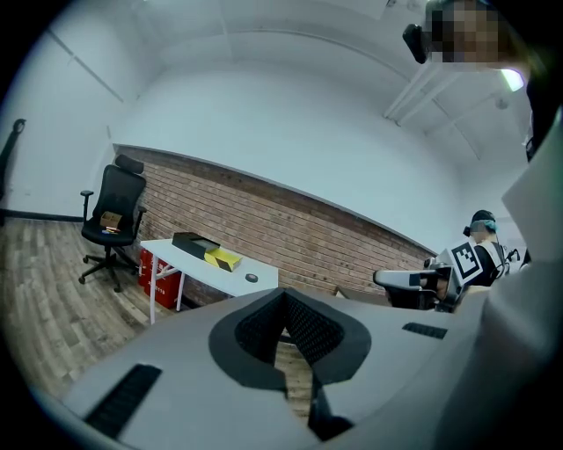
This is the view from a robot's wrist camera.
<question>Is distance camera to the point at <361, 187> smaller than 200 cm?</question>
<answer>Yes.</answer>
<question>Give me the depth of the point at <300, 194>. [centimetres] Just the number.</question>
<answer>116.5</answer>
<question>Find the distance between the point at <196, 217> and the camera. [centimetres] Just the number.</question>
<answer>112.5</answer>
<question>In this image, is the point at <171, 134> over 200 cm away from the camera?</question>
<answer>No.</answer>
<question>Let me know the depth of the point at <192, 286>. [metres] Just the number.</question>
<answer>1.110</answer>
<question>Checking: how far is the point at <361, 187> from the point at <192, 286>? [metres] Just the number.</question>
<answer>1.850</answer>
